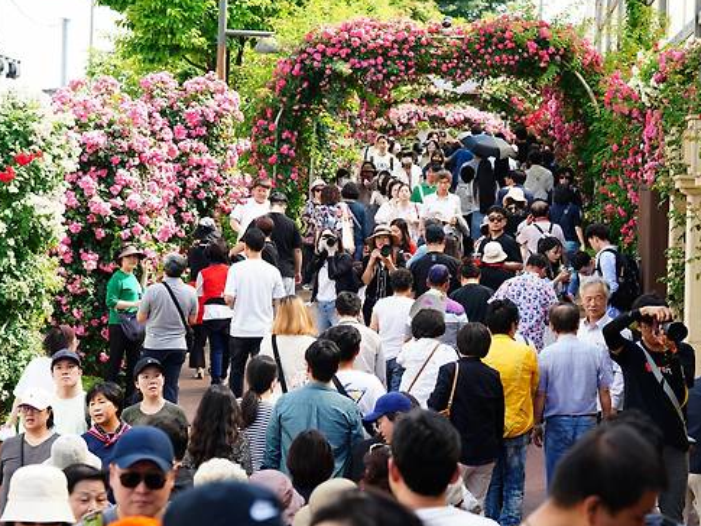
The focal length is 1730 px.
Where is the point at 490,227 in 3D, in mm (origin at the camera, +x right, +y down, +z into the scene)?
(1407, -356, 17390)

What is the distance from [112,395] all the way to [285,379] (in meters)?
2.28

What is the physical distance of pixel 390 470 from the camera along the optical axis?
551 cm

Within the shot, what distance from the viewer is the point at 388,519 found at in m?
3.29

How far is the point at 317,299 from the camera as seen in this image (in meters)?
18.8

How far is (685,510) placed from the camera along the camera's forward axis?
11.3 metres

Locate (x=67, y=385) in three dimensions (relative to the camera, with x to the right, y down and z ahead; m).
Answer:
(-1.77, 0.76, 10.84)

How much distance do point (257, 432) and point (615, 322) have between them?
2104 millimetres

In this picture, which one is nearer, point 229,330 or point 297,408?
point 297,408

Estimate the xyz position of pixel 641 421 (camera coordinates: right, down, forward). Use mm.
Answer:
(853, 465, 5074)

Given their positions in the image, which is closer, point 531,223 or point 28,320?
point 28,320

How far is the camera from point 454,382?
34.9 feet

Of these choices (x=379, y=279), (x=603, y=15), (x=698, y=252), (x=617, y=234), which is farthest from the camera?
(x=603, y=15)

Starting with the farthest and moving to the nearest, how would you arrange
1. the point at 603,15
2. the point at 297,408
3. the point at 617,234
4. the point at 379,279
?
1. the point at 603,15
2. the point at 617,234
3. the point at 379,279
4. the point at 297,408

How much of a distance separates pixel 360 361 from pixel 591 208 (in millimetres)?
12504

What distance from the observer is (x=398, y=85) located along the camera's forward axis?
85.6 ft

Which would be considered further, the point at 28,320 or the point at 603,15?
the point at 603,15

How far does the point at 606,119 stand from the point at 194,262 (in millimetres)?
6319

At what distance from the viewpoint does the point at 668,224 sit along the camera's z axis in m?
19.2

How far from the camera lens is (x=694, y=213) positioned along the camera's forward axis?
14.8 metres

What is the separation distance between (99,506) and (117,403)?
8.20 ft

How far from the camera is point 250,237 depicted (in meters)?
15.9

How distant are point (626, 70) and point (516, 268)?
21.9 ft
